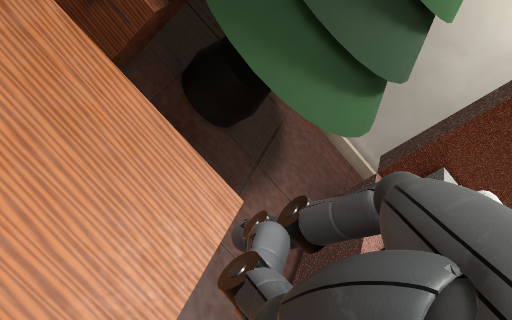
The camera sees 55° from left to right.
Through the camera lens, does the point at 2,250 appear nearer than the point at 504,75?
Yes

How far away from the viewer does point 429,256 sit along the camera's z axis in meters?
0.082

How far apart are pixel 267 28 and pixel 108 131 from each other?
99.8 centimetres

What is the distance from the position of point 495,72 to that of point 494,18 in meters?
0.324

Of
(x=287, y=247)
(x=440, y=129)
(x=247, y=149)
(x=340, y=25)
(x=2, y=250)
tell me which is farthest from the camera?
(x=247, y=149)

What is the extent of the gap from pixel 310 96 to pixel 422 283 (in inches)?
73.05

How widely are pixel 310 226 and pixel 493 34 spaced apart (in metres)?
3.080

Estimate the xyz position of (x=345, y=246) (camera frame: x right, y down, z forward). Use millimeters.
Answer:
(403, 390, 2203)

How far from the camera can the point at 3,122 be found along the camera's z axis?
82.4cm

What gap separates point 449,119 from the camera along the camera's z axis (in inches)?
96.89

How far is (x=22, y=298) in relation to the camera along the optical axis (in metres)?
0.707

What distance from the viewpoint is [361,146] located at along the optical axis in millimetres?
3436

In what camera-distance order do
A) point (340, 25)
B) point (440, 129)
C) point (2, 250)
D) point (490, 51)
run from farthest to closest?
point (490, 51) > point (440, 129) > point (340, 25) > point (2, 250)

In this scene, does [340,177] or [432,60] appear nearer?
[432,60]

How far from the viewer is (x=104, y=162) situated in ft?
3.064

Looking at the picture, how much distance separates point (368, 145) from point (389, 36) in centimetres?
162.7

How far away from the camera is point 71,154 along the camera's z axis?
0.890 m

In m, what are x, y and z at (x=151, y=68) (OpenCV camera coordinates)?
(-0.516, -0.452, 2.415)

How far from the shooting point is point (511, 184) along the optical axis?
2387mm

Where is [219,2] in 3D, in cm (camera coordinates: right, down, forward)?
(-13.6, -58.6, 181.8)

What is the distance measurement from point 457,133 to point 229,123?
112.8cm

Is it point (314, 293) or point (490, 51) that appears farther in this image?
point (490, 51)

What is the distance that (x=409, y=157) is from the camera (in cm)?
248.2
